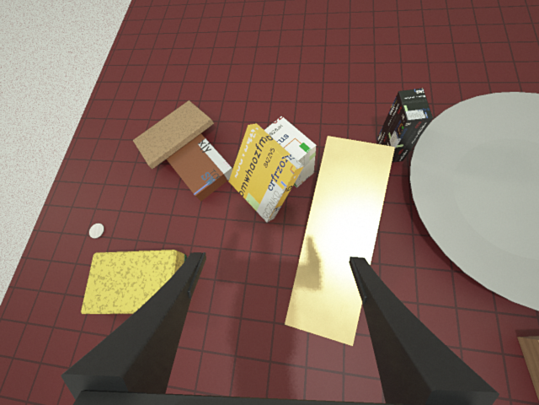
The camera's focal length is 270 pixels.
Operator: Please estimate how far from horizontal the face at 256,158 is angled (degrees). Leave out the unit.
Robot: 53
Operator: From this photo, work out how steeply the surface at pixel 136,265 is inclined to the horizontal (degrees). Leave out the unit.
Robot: 0
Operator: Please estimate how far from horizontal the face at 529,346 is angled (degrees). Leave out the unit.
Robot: 90
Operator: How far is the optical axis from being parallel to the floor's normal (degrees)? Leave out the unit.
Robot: 22
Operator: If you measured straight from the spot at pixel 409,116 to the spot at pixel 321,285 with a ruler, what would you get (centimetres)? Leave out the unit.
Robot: 19
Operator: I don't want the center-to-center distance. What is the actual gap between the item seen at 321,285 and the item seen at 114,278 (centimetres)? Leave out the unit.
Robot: 12
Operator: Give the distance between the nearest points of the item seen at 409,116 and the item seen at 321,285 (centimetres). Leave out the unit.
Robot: 1
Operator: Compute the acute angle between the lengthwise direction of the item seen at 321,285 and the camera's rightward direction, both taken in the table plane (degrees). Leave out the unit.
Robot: 74
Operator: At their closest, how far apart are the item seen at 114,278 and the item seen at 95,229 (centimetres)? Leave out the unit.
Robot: 4
